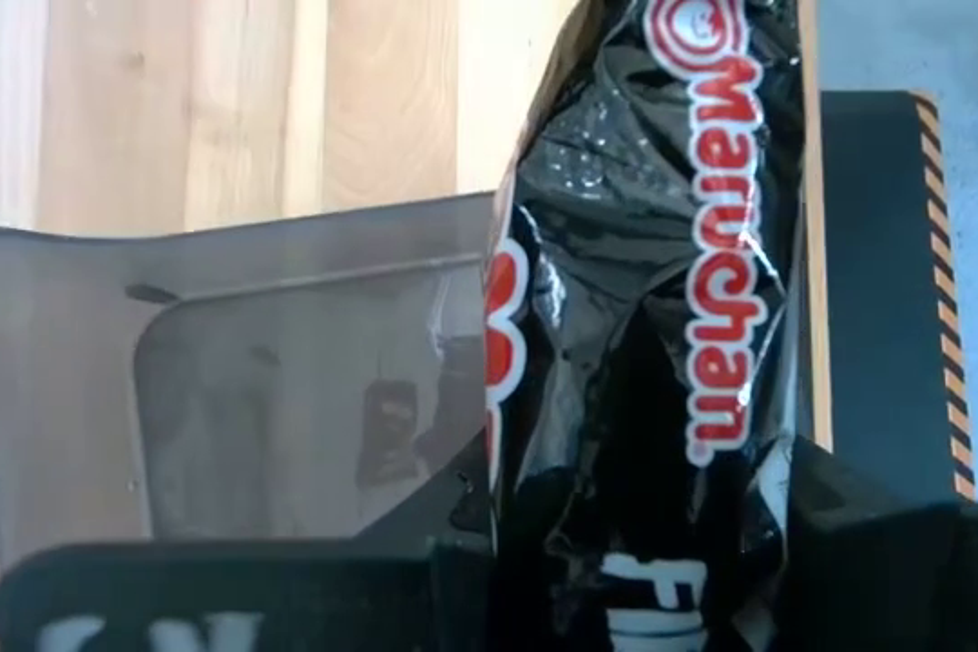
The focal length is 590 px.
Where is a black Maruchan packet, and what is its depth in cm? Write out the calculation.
Position in the image: (640, 278)
Edge pixels: (488, 319), (783, 330)
Apparent span = √((783 - 488)² + (330 - 319)²) = 295 px
Real span ≈ 3.2 cm
Distance = focal length · real span / apparent span = 590 · 3.2 / 295 = 6.4 cm
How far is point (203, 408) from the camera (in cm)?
19.6
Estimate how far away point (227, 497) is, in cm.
19.5
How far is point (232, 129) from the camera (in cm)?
20.3
